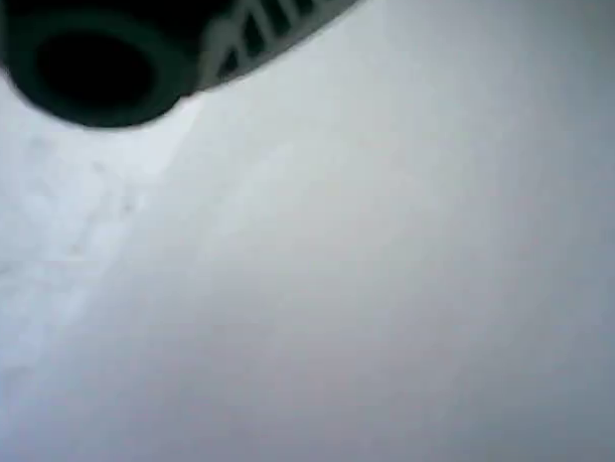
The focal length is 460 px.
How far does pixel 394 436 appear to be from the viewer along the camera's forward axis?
232 mm

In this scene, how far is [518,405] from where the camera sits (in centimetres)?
24.0

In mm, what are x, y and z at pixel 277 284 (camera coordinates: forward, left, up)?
(218, 14, -25)

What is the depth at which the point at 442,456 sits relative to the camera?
0.236 m

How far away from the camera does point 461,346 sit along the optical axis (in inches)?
9.19

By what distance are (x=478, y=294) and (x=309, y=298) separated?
8.6 centimetres

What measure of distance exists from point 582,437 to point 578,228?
0.366 ft

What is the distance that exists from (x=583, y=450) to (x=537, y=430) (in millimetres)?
31

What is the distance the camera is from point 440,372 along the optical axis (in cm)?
23.3

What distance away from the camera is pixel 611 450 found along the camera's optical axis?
0.820 ft

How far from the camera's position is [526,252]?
23.4 cm

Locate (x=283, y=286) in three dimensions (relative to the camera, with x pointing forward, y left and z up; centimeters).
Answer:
(21.8, 1.2, -2.6)

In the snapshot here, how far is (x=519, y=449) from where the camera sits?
0.794 feet

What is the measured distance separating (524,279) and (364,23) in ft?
0.490

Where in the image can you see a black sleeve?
(98, 109)
